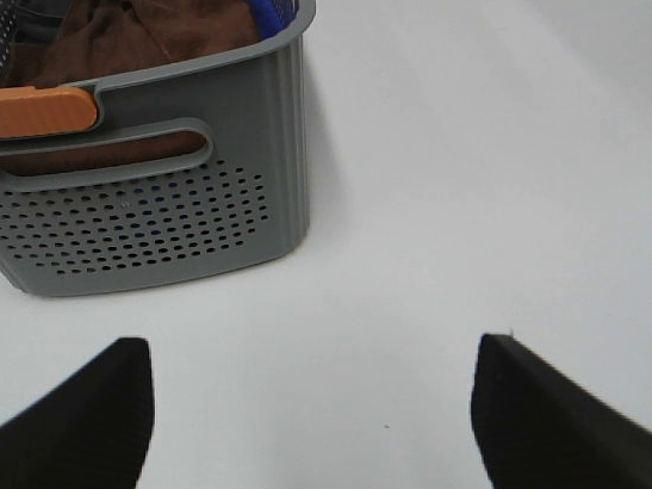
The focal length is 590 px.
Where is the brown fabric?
In the grey basket

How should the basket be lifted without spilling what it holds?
Grip it firmly by its rim or handles and keep it level as you lift.

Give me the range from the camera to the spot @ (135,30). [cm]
about 44.4 cm

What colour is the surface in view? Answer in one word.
White

